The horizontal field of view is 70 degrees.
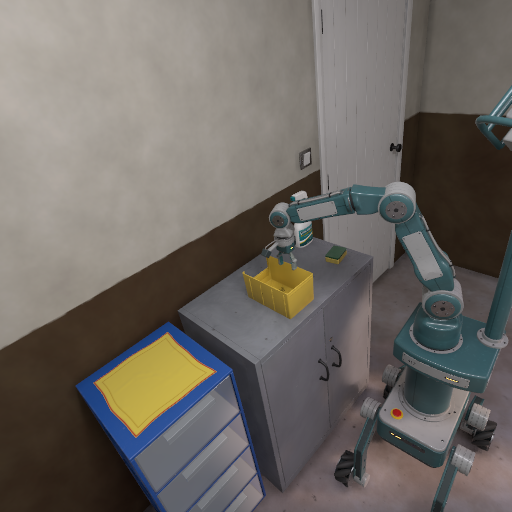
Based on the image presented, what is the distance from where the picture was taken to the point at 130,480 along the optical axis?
157.6cm

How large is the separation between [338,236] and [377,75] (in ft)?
3.031

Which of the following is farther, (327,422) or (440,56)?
(440,56)

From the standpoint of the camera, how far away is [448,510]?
1528 mm

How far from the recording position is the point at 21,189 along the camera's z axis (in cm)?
96.4

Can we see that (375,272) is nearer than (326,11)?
No

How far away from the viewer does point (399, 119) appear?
7.633 feet

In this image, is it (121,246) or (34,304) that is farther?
(121,246)

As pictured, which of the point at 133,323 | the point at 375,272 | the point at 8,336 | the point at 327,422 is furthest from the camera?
the point at 375,272

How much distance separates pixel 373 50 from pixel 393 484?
7.012 feet

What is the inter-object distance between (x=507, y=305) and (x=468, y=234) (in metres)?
1.795

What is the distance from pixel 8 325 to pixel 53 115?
604 mm

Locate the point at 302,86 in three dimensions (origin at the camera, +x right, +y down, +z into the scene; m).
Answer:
(0.207, -0.753, 1.609)

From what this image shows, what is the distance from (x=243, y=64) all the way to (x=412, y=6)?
132.9 cm

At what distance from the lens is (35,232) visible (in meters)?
1.019

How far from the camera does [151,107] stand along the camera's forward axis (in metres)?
1.149

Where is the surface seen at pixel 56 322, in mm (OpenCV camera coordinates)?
(-627, 209, 1137)

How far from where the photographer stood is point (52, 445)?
1.256m

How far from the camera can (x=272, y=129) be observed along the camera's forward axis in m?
1.556

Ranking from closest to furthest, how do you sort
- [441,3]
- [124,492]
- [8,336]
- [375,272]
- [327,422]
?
1. [8,336]
2. [124,492]
3. [327,422]
4. [441,3]
5. [375,272]

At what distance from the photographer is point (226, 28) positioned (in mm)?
1255

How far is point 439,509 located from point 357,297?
827 millimetres

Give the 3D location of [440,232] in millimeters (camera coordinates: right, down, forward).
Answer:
(1438, -183, 2822)
